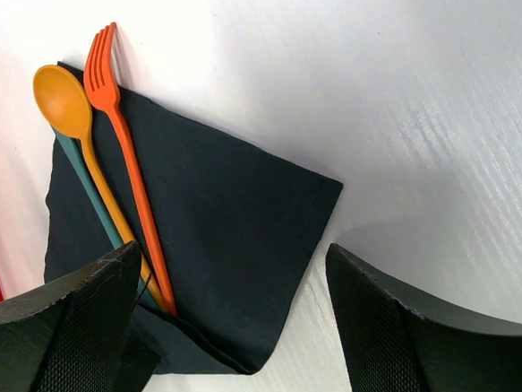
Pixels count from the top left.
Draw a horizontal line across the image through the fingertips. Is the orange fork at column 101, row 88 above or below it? In the image, the orange fork at column 101, row 88 is above the fingertips.
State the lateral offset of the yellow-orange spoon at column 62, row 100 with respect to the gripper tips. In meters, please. Best guess: 0.102 meters left.
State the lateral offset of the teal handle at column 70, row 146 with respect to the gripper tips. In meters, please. Best guess: 0.107 meters left.
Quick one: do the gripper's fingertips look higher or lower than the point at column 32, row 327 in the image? The gripper's fingertips are higher in the image.
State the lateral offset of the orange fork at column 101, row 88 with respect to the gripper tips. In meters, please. Best guess: 0.070 meters left.
